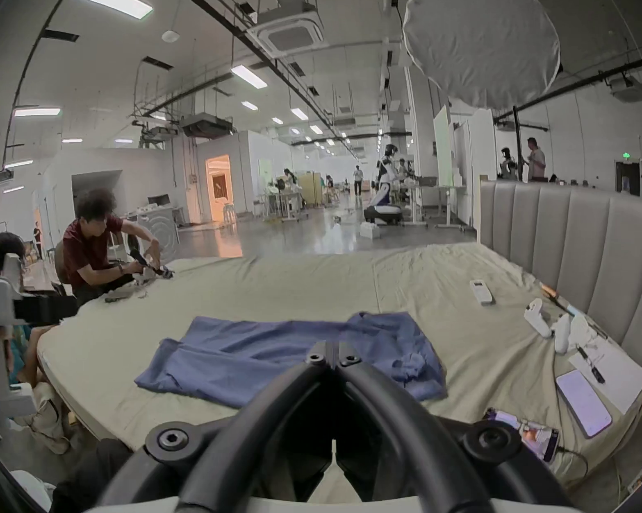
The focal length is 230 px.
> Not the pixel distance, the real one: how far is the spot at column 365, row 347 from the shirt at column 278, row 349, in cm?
Approximately 19.9 cm
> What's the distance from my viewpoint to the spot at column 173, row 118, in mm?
Approximately 5681 mm
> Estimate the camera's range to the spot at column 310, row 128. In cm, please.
Approximately 705.4 cm
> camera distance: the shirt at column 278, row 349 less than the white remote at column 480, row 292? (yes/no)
Yes
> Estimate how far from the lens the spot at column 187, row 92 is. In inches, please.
Approximately 165.7 in
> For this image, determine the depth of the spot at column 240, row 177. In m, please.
Approximately 6.954 m
